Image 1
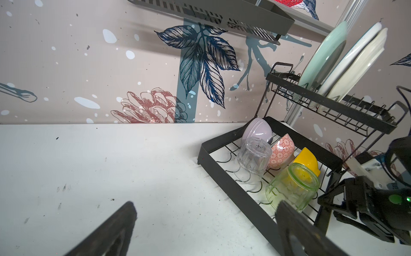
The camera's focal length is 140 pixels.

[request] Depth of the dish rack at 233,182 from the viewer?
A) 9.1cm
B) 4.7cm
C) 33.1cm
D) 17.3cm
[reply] C
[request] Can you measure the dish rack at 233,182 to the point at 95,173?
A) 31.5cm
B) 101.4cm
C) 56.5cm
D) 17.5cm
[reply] A
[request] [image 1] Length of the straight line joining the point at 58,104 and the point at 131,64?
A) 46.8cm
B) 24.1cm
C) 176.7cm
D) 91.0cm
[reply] B
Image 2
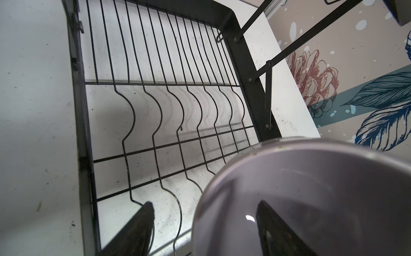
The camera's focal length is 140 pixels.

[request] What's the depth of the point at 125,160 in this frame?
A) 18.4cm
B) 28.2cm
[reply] A
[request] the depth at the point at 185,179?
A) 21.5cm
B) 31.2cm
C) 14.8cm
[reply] A
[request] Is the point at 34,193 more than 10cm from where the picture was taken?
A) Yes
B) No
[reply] A
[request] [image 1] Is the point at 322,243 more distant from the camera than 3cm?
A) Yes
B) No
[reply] A
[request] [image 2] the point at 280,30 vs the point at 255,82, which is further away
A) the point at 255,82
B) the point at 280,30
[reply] B
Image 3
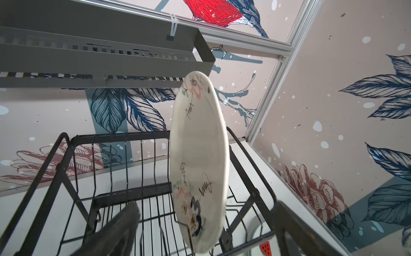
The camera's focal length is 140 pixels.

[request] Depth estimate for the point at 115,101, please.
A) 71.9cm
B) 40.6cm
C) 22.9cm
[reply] B
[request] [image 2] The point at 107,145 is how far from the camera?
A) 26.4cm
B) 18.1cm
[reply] B
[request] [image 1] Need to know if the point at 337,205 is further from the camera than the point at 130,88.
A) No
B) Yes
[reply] A
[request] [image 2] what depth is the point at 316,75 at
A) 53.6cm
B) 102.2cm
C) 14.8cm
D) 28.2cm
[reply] A
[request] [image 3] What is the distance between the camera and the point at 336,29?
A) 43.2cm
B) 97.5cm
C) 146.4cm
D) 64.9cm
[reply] A
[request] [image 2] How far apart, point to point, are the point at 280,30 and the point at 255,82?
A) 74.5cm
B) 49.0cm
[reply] B
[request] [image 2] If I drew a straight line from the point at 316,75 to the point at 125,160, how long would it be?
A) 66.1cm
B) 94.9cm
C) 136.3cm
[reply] A
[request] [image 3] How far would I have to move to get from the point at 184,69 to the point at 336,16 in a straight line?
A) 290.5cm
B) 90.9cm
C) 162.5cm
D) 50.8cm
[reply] D
